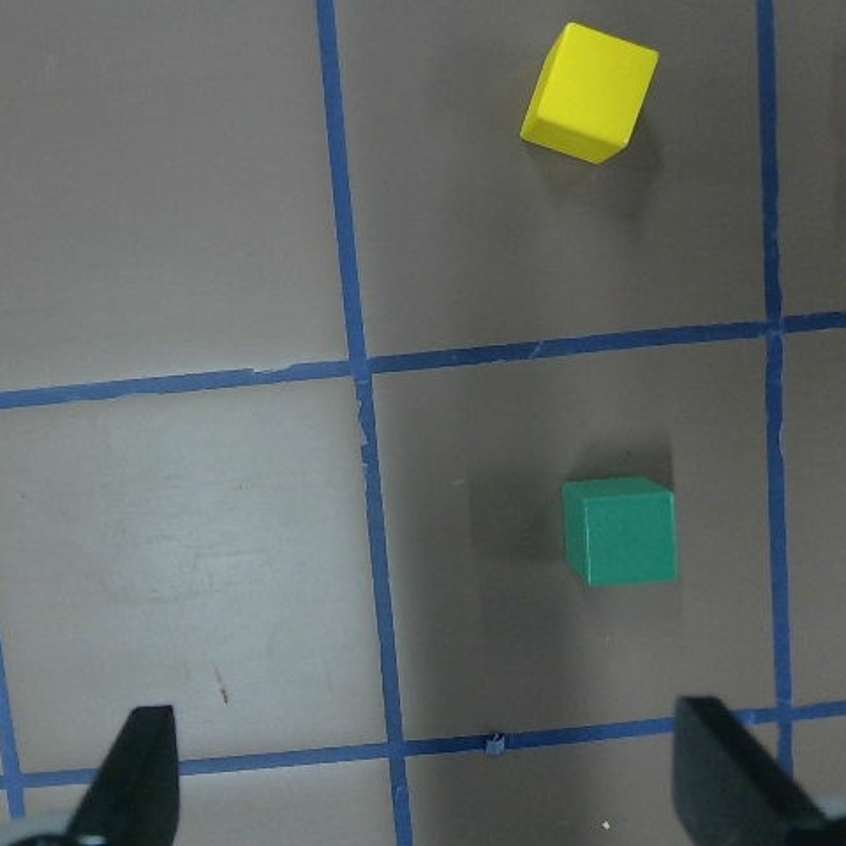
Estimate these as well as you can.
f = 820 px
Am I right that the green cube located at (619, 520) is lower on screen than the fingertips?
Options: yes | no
no

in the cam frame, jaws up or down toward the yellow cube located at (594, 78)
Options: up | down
up

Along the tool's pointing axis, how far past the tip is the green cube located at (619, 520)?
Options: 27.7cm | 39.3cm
27.7cm

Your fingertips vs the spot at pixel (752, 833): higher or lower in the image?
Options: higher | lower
higher

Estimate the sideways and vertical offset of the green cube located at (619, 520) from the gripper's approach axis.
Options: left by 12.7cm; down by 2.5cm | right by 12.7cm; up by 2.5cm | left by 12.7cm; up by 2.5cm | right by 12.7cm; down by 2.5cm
right by 12.7cm; down by 2.5cm

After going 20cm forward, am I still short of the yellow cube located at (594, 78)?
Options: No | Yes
Yes

